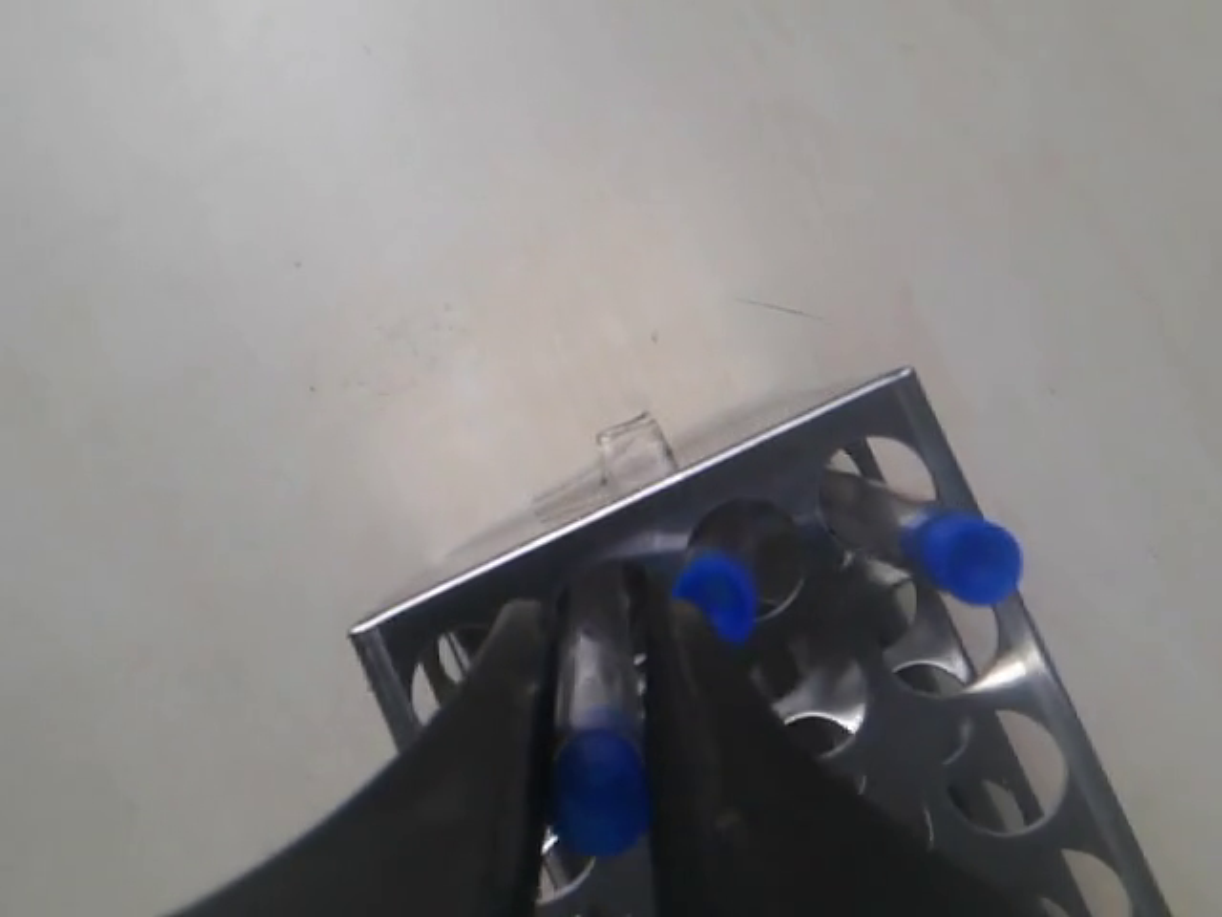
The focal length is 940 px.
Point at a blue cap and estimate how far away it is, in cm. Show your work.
Location: (715, 581)
Edge pixels: (688, 564), (755, 620)
Apparent span = √((755 - 688)² + (620 - 564)²) = 87 px
Actual span ≈ 1.2 cm
Distance from the camera = focal length × actual span / apparent span = 940 × 1.2 / 87 = 13.0 cm
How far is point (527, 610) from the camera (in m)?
0.113
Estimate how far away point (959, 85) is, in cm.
26.1
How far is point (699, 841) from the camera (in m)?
0.076
